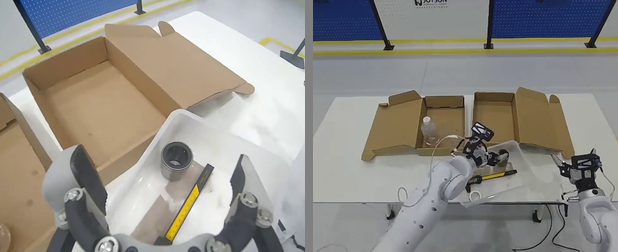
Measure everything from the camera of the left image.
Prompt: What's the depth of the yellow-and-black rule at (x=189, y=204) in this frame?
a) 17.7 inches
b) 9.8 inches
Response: b

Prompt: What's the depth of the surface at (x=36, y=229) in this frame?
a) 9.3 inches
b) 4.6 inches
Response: a

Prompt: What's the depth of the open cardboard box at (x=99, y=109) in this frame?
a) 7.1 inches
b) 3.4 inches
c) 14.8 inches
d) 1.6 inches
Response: c

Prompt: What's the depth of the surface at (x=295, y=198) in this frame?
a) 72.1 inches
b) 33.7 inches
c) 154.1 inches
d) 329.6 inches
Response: b

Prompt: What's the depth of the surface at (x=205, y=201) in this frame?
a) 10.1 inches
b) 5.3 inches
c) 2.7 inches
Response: a

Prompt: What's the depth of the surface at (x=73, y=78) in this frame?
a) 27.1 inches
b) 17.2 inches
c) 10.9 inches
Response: b

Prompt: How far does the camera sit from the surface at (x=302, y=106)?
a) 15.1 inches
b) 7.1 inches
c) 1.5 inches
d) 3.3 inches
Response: a

